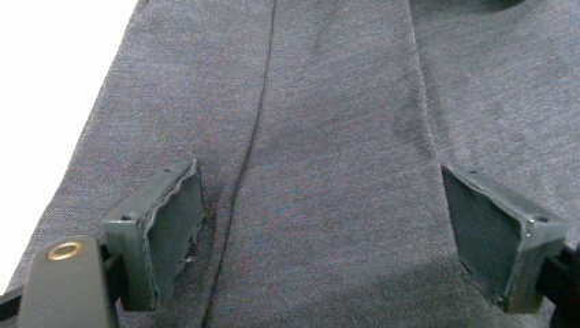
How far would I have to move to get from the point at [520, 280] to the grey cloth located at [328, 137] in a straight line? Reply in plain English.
They're about 9.7 cm apart.
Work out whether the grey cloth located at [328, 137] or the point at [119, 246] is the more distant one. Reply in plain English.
That's the grey cloth located at [328, 137].
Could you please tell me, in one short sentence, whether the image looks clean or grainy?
The image looks somewhat grainy.
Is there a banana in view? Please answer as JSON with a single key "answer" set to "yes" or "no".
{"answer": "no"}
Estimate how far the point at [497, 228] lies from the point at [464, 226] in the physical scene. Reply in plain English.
Roughly 1.2 cm.
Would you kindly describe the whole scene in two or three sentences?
A dark grey piece of fabric with raised folds or seams fills most of the view, with a bright white area at the upper left. Two gripper fingers with worn, dark pads reach in from the lower left and right edges.
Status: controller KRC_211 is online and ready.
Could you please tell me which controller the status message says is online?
The controller reported online is KRC_211.
